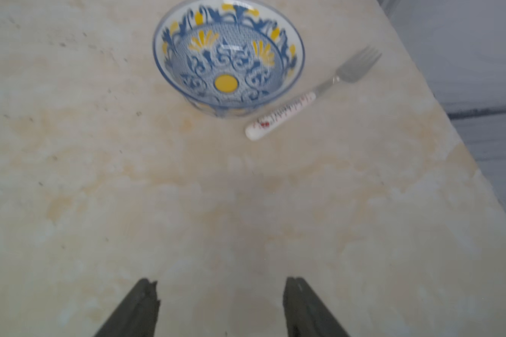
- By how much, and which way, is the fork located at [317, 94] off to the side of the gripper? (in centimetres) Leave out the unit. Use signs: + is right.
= 8.9
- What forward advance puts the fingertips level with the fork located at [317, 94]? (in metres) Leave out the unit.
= 0.174
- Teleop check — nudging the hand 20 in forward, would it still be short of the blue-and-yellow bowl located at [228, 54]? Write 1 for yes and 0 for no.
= 0
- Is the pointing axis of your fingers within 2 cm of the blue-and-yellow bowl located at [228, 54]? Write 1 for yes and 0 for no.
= 0
